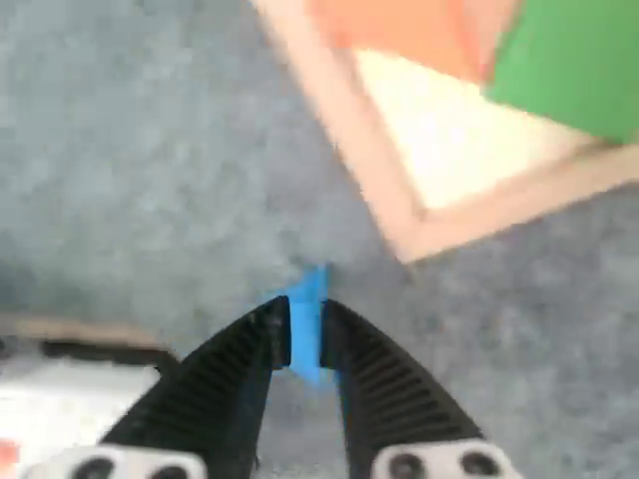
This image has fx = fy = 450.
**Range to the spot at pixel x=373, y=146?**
0.108 meters

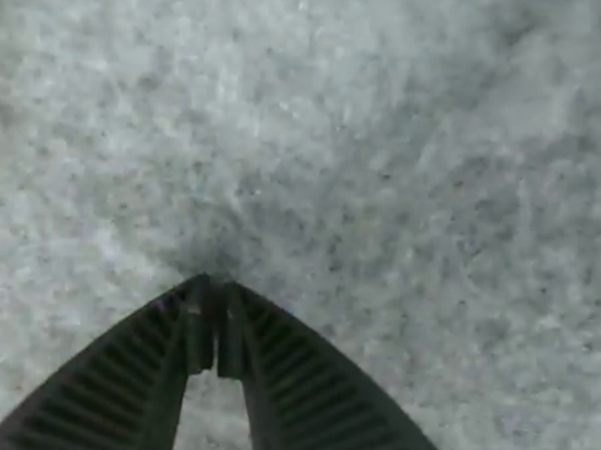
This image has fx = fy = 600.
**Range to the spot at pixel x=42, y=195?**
0.110 meters

